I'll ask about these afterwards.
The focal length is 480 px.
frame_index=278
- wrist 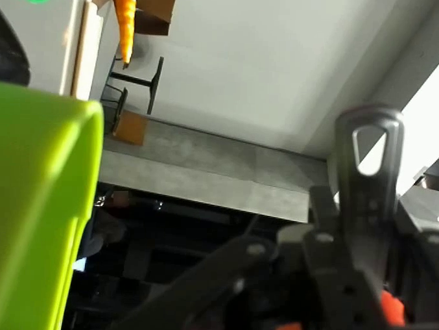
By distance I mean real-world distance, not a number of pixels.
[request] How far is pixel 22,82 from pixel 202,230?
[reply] 16.8 ft.
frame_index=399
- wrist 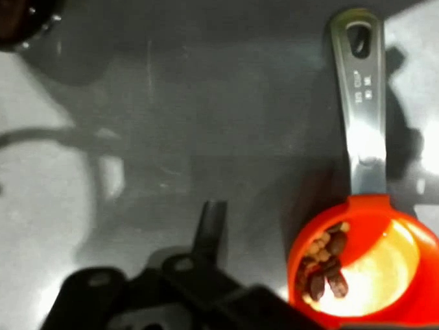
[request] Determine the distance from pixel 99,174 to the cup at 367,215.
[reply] 0.4 ft.
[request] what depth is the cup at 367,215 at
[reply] 0.6 ft.
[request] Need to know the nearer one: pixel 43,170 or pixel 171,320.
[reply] Pixel 171,320.
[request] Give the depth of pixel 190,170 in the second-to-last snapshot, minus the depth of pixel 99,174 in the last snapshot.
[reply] 14.8 ft.
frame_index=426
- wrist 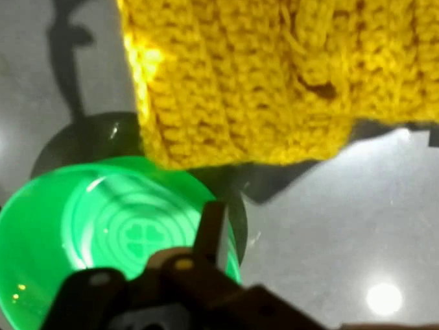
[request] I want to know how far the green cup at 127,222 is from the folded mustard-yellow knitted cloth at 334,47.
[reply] 0.5 ft.
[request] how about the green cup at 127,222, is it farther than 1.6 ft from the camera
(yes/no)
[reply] No.
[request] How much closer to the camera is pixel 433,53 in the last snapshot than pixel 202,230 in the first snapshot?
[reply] 16.9 ft.
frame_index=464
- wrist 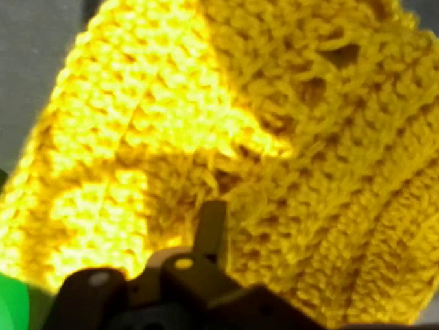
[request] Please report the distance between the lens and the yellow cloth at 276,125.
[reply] 0.5 ft.
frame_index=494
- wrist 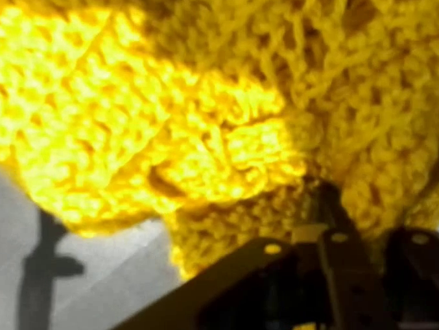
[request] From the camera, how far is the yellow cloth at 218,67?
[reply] 0.5 ft.
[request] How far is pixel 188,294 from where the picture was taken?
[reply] 0.3 ft.
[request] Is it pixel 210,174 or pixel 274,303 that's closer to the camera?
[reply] Pixel 274,303.
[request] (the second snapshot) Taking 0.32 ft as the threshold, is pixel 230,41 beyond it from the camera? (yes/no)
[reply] Yes.
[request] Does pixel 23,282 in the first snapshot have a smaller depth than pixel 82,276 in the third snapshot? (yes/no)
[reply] No.
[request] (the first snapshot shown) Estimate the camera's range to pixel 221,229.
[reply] 17.8 ft.
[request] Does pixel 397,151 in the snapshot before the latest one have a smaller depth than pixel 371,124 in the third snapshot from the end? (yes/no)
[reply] Yes.
